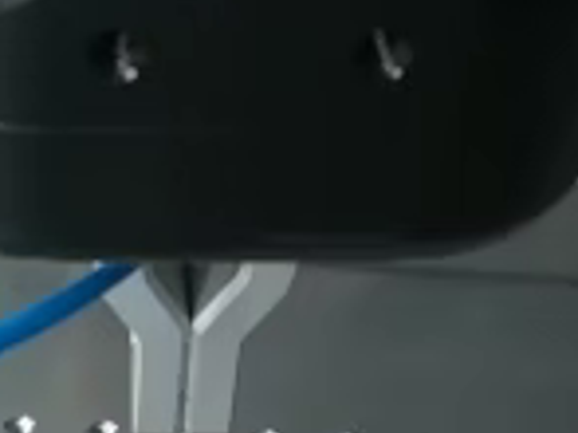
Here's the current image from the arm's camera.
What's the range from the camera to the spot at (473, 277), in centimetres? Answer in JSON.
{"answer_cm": 36.3}
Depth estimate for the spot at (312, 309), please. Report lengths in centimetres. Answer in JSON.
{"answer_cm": 33.2}
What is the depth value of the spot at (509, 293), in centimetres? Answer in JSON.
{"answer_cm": 36.1}
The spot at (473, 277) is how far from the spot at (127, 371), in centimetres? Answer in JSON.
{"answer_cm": 11.7}
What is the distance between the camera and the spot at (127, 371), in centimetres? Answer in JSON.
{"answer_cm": 29.4}
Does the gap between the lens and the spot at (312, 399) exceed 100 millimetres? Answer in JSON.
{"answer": true}
